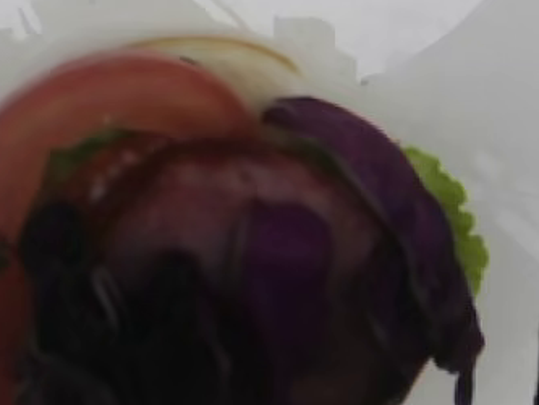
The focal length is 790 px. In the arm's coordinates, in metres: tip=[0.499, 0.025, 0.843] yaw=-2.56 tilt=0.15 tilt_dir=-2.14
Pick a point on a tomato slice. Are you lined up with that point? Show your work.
Tomato slice: at (133, 89)
Going straight down, the gripper lands at: (256, 332)
Offset right in the picture: about -0.019 m
Offset up in the picture: about 0.037 m
Picture right, in the arm's axes = (cos(yaw), sin(yaw)) = (cos(-2.56), sin(-2.56)) = (-0.836, -0.549)
Picture up, in the arm's axes = (-sin(yaw), cos(yaw)) = (0.549, -0.836)
Move = offset right * picture right + offset up * picture up = -0.019 * (-0.836, -0.549) + 0.037 * (0.549, -0.836) = (0.036, -0.021) m
Target = tip + move = (0.499, 0.025) + (0.036, -0.021) = (0.535, 0.004) m
Length of the move = sqrt(0.036^2 + (-0.021)^2) = 0.042 m
Lined up (within 0.02 m)? 0.042 >= 0.02, so no
